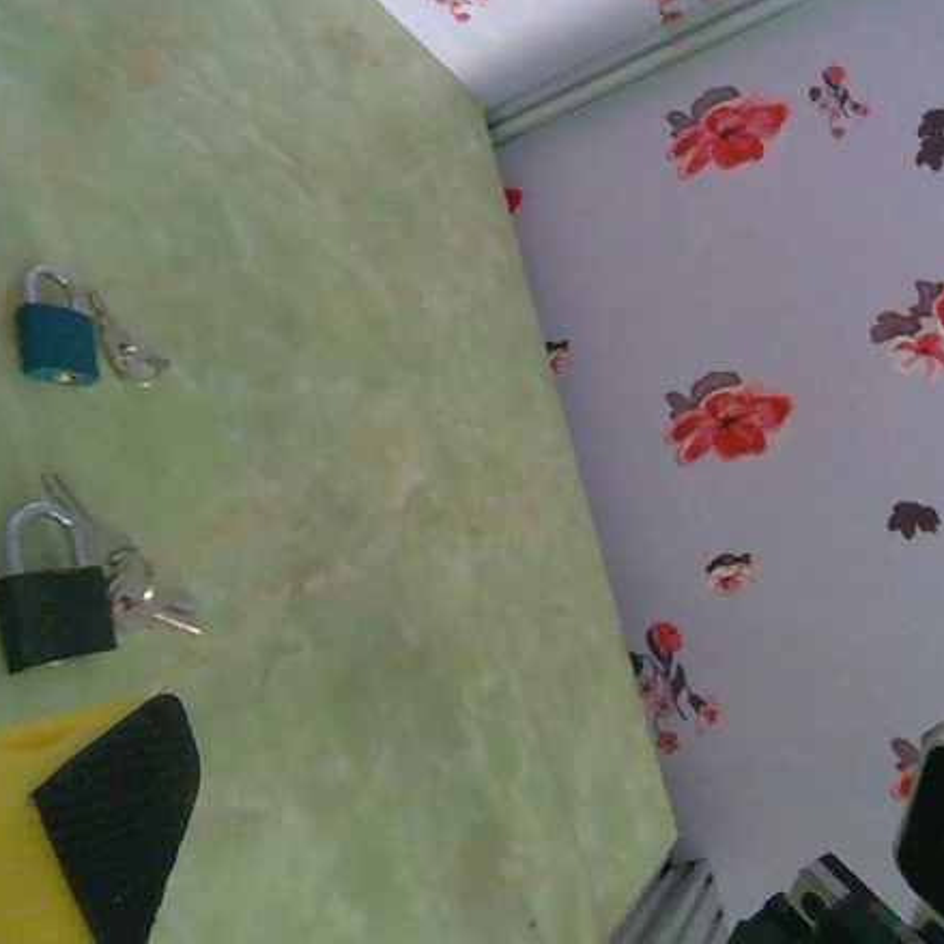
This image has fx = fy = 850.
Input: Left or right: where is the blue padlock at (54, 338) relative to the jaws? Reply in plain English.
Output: Measured against the claw, the blue padlock at (54, 338) lies left.
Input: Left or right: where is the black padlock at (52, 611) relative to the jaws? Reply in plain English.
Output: Measured against the claw, the black padlock at (52, 611) lies left.
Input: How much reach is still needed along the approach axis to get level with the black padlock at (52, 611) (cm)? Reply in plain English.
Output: The approach depth from the fingertips to the black padlock at (52, 611) is about 12.1 cm.
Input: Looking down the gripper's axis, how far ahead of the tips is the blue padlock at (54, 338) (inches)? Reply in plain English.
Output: Only counting the approach direction, the blue padlock at (54, 338) is forward of the fingertip plane by 7.6 in.
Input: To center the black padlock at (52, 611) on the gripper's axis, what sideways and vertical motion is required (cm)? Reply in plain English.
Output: In the gripper's frame, pointing the fingers straight at the black padlock at (52, 611) calls for a shift of 16.6 cm left and 9.9 cm down.
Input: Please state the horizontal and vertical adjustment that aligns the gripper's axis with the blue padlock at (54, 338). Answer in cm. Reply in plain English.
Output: The alignment correction needed for the blue padlock at (54, 338) in the tool frame is 18.8 cm left and 4.1 cm down.
